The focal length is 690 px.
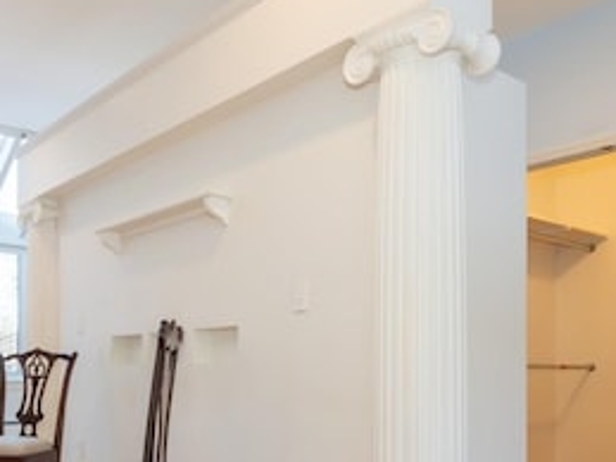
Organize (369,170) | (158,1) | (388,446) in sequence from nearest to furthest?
(388,446), (369,170), (158,1)

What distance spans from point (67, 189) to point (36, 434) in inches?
62.0

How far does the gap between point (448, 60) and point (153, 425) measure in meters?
1.56

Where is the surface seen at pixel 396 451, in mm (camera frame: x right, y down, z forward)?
(270, 693, 2126)

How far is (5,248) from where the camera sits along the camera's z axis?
7129 mm

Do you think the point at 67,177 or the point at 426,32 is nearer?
the point at 426,32

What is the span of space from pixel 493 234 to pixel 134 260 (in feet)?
6.51

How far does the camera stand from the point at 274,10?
2871mm

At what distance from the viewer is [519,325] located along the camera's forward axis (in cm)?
268

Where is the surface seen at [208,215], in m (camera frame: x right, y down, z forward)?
(-0.47, -0.06, 3.22)

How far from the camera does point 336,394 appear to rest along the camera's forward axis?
8.18 ft

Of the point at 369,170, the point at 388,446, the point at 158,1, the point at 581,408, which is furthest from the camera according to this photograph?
the point at 581,408

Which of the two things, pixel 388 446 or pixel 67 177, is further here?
pixel 67 177

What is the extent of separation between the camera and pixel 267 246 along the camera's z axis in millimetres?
2881

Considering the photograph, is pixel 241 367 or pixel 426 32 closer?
pixel 426 32

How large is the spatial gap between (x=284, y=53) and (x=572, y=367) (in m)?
4.04

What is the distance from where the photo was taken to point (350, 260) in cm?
253

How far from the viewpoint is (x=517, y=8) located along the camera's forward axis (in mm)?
4136

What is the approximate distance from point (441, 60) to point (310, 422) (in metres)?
1.32

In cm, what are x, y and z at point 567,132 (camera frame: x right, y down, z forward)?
(137, -49, 410)

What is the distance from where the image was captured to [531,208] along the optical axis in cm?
606

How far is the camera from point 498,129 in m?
2.70

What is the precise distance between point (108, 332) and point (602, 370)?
3858 millimetres
